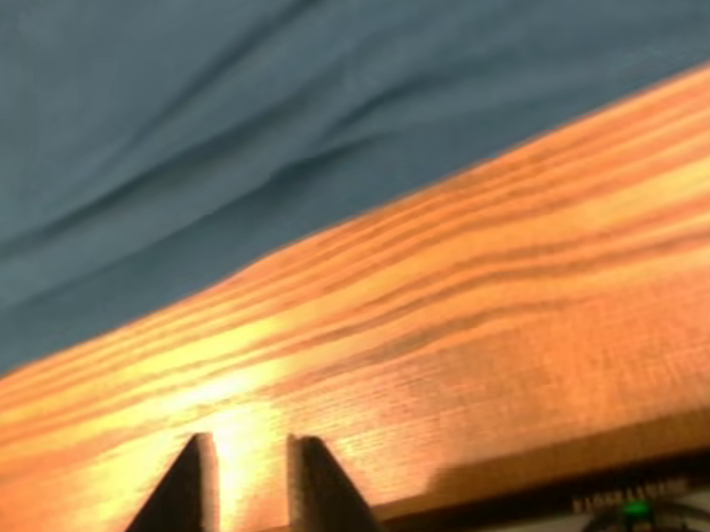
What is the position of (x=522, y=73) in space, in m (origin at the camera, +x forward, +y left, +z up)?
(0.236, -0.065, 0.076)

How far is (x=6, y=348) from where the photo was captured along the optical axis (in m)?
0.319

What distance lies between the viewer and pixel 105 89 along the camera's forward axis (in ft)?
0.864

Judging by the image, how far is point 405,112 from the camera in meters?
0.246

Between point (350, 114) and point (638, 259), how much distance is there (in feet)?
0.431

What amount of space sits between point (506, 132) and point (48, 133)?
0.221 meters

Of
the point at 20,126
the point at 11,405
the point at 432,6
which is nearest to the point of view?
the point at 432,6

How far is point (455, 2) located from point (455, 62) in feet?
0.075

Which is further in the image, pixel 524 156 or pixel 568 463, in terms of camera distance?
pixel 568 463

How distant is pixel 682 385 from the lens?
26.5 cm

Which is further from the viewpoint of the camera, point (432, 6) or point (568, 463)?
point (568, 463)

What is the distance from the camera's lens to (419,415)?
0.952ft

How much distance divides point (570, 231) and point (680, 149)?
4.8 centimetres

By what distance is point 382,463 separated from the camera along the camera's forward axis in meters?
0.302

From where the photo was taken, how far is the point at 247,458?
31.6 cm

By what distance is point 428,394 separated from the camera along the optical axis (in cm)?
28.6

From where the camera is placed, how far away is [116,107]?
26.5 centimetres

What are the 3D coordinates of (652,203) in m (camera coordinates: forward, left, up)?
(0.245, -0.115, 0.025)

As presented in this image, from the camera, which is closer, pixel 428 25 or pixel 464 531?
pixel 428 25

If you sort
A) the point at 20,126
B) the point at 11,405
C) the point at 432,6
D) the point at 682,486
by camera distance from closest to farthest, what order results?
the point at 432,6 → the point at 682,486 → the point at 20,126 → the point at 11,405

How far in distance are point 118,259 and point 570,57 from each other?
0.226 m

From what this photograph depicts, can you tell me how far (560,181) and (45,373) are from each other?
29.6 cm

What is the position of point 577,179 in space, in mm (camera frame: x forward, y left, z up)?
(246, -88, 35)
